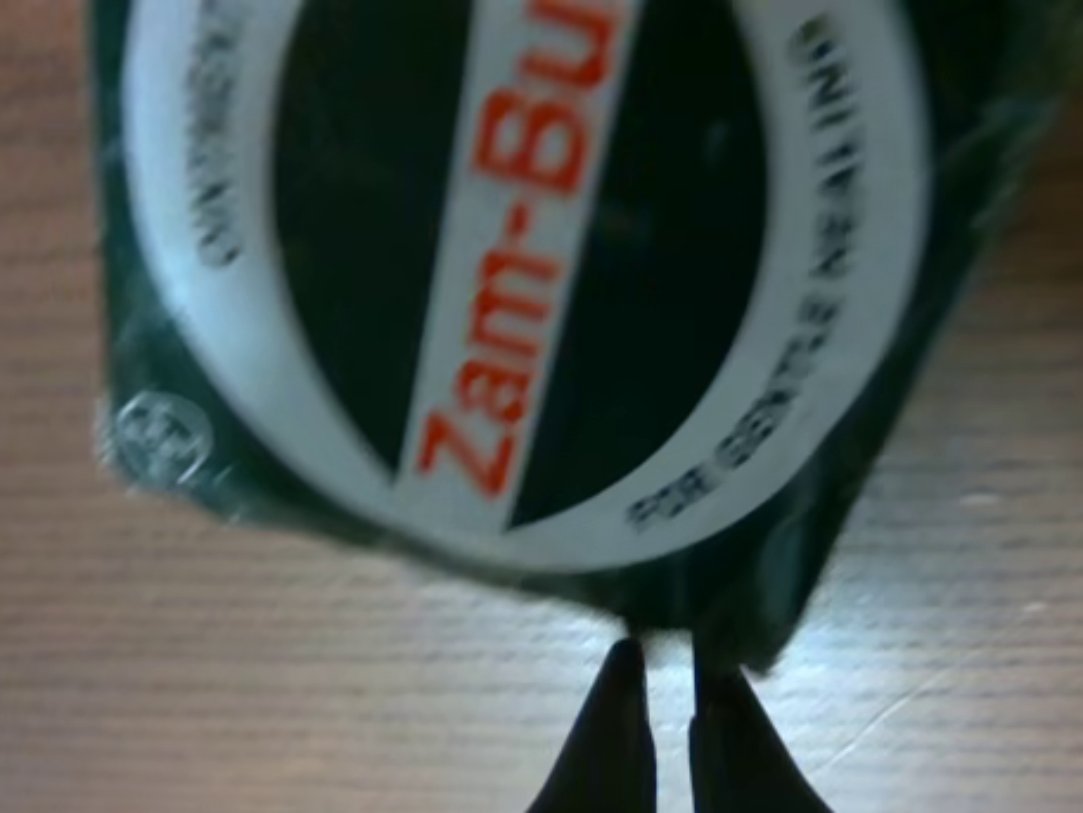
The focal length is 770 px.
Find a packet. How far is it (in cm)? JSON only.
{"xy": [543, 247], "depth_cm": 5.7}
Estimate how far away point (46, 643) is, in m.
0.11
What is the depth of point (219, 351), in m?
0.06
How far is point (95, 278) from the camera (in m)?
0.09
